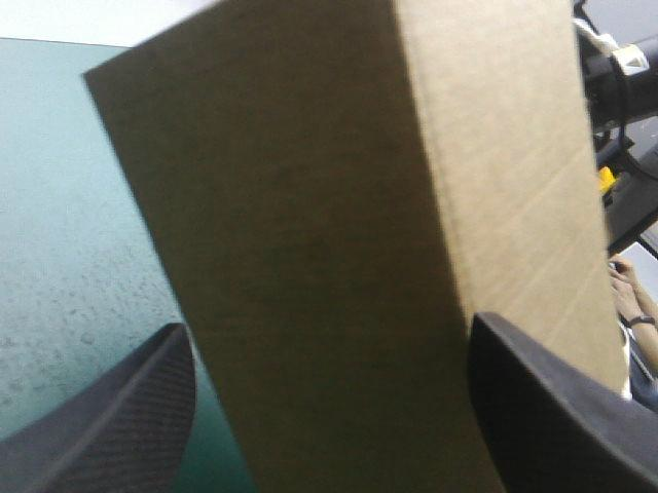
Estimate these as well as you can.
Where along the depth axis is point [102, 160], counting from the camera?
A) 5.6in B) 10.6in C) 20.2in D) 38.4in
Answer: C)
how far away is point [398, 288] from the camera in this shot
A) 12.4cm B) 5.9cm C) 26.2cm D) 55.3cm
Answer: A)
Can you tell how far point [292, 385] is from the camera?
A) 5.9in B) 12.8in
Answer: A)
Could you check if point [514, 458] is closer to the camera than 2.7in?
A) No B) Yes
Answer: A)
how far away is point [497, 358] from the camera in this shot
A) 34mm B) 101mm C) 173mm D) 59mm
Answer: B)
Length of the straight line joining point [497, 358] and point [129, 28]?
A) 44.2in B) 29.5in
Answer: B)
